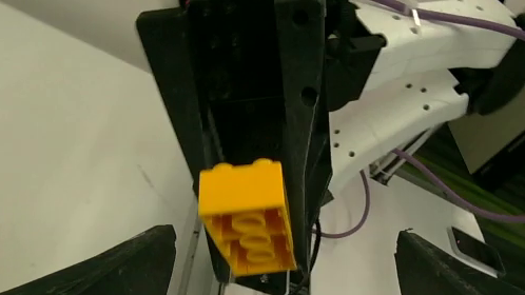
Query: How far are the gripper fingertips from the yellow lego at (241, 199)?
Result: approx. 21 millimeters
